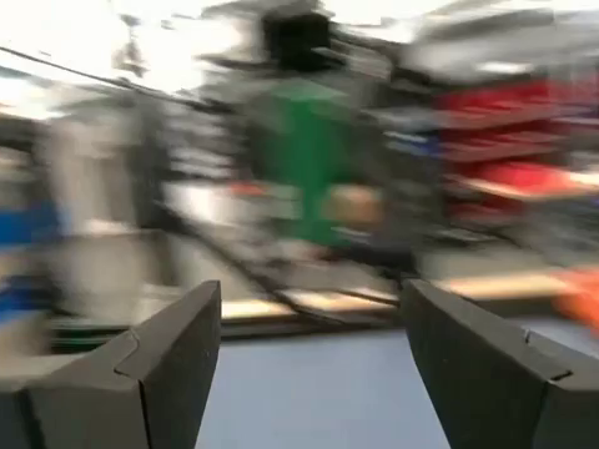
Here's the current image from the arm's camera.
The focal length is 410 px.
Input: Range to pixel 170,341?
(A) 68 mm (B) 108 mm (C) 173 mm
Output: A
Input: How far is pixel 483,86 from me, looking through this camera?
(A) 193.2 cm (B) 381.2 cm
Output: B
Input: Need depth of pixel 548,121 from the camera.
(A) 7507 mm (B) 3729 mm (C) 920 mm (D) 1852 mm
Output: B
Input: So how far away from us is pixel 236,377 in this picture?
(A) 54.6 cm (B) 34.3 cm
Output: A
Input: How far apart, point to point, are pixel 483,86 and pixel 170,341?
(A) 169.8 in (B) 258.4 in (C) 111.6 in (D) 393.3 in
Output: A
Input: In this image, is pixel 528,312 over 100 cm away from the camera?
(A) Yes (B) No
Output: B
